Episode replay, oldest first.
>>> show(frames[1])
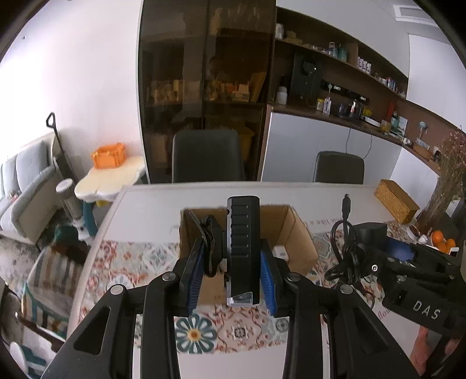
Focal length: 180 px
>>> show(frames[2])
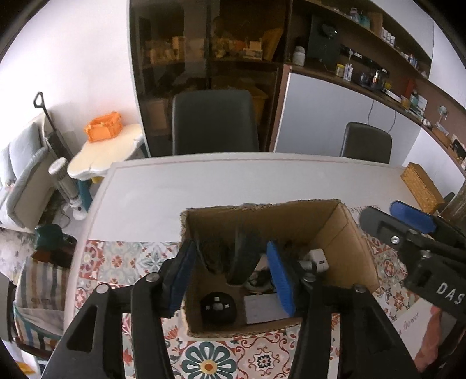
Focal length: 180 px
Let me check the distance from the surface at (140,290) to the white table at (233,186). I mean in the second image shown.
400 millimeters.
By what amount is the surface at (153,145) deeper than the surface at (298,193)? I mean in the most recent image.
657 millimeters.
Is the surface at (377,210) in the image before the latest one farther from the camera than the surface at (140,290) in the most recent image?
Yes.
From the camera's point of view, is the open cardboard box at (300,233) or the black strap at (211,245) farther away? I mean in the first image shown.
The open cardboard box.
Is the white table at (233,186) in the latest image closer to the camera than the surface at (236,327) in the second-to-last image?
No.
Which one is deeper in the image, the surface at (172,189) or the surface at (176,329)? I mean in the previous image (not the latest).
The surface at (172,189).
